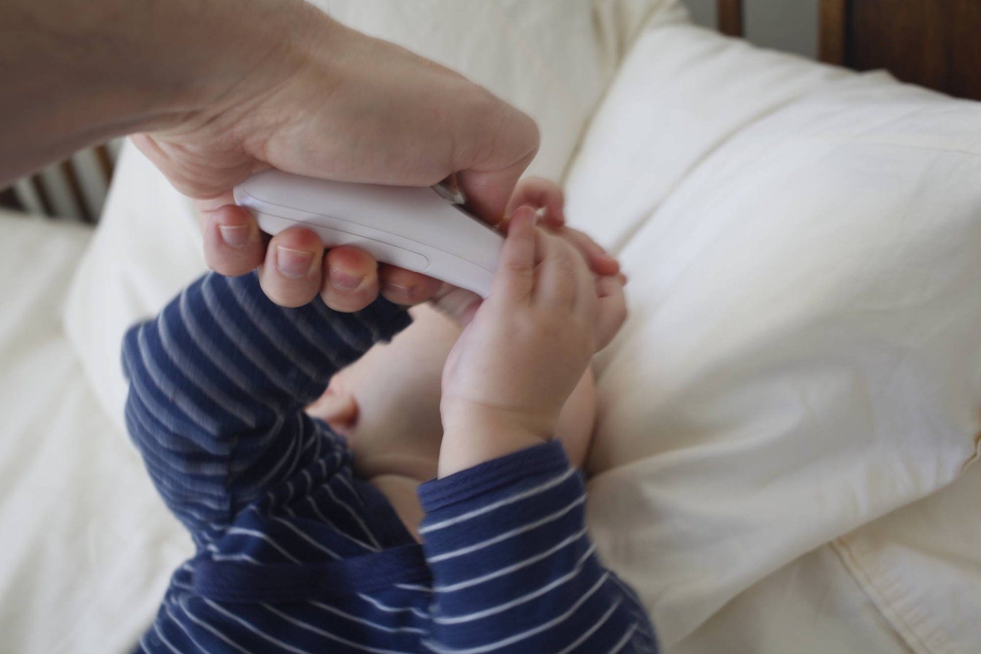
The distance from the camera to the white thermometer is 19 inches.
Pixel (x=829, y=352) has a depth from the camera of 20 inches.
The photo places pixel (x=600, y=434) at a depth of 23 inches.
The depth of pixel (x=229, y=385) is 22 inches.
